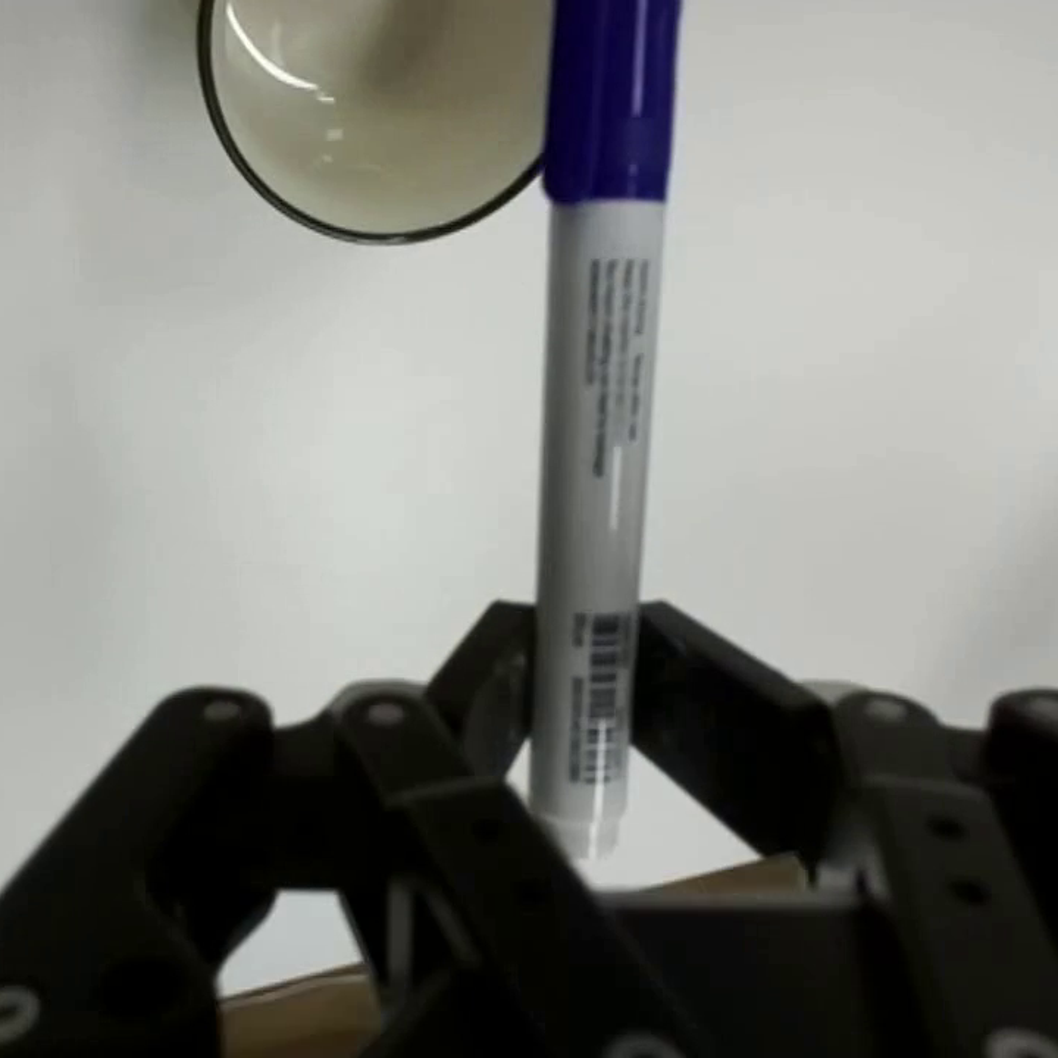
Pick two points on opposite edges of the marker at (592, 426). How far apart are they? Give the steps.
Actual size ≈ 1.4 cm
Endpoints: (544, 423), (648, 430)
Apparent size = sqrt((648 - 544)^2 + (430 - 423)^2) = 104 px
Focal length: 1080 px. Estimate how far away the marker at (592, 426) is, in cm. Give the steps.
Depth = focal length * actual size / apparent size = 1080 * 1.4 / 104 = 14.5 cm
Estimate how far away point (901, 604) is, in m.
0.596
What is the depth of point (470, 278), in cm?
39.6
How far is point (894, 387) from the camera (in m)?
0.485
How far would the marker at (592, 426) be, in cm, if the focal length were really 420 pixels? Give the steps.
Depth = focal length * actual size / apparent size = 420 * 1.4 / 104 = 5.7 cm
